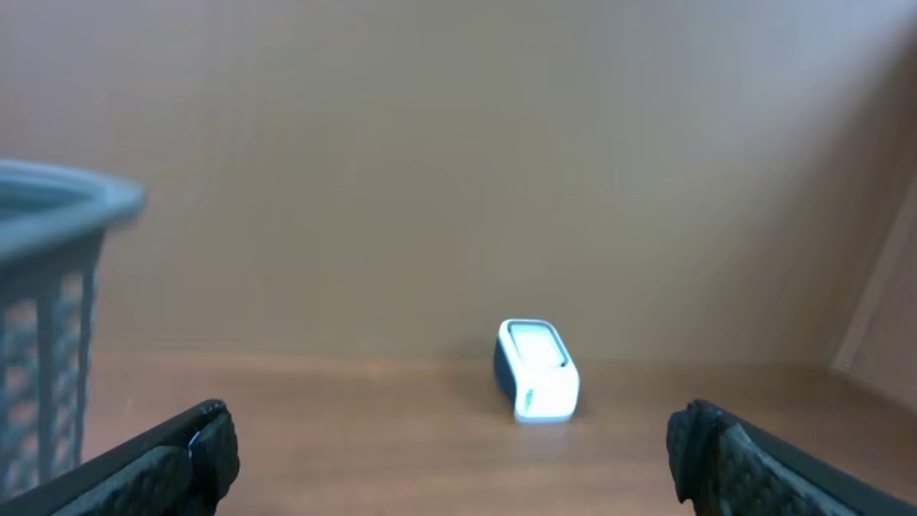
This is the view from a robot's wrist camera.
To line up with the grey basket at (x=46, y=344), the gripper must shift left.
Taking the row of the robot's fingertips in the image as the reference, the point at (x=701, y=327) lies above it.
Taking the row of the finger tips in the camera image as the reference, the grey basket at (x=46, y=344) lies above it.
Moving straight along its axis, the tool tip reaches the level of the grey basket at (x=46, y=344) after 11 centimetres.
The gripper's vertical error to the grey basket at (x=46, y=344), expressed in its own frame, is 6 centimetres down.
